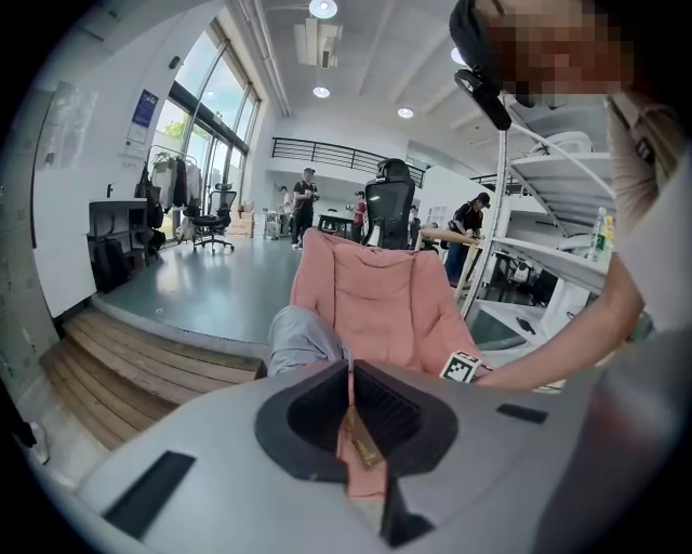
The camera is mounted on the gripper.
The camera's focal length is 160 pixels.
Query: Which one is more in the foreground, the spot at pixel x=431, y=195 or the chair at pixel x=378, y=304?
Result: chair at pixel x=378, y=304
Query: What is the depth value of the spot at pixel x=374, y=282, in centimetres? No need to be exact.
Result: 66
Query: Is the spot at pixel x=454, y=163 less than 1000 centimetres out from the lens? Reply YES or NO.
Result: YES
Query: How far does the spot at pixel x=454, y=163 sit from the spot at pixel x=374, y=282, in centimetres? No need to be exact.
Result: 871
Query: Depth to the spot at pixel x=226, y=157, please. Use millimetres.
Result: 3110
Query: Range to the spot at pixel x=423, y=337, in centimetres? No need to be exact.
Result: 61
